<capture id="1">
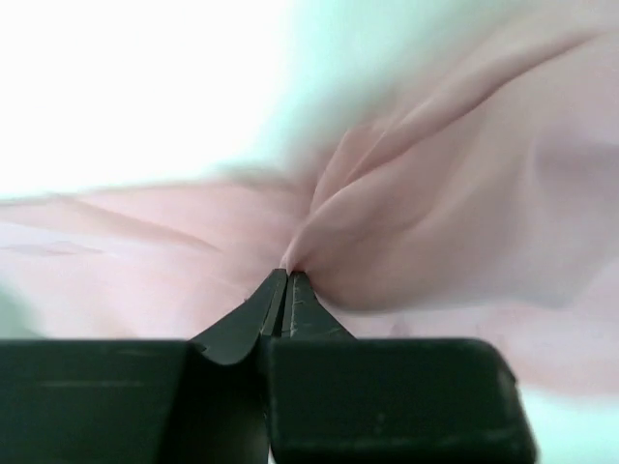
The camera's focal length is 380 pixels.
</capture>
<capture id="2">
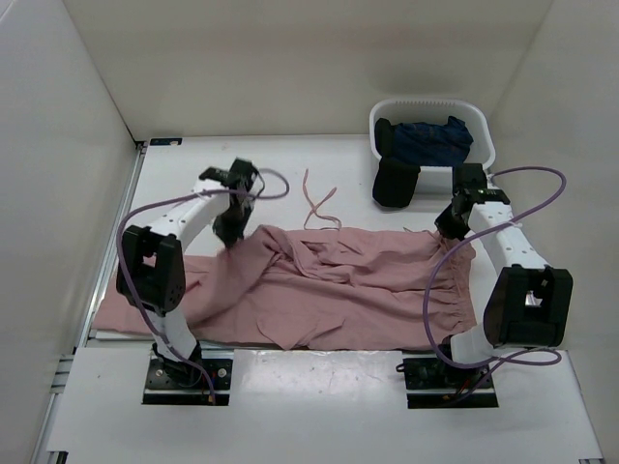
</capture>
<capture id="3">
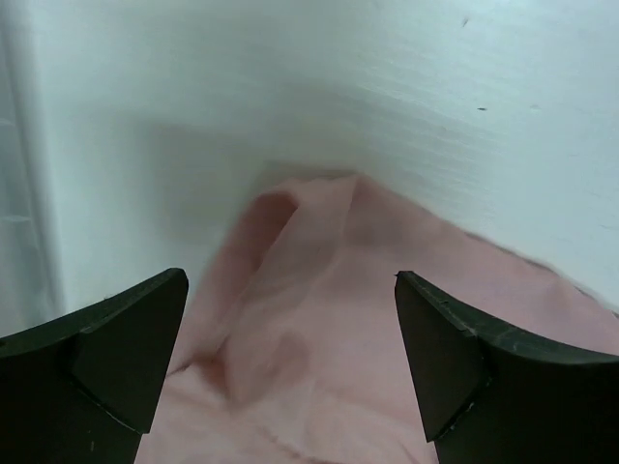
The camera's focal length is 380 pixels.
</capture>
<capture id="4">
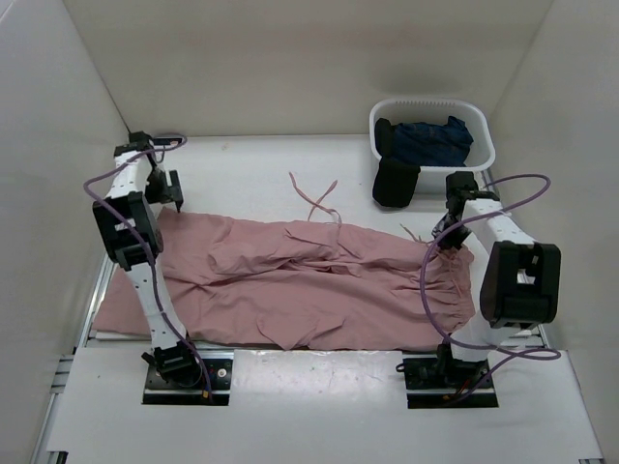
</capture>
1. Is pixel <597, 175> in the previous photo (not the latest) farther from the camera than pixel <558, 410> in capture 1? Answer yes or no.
No
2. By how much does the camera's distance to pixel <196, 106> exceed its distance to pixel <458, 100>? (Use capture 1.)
4.4 cm
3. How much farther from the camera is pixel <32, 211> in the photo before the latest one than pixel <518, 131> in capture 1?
5.1 cm
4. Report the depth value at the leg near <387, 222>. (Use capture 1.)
18.5 cm
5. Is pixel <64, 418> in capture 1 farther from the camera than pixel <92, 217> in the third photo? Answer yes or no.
No
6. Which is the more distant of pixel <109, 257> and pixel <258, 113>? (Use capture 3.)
Pixel <109, 257>
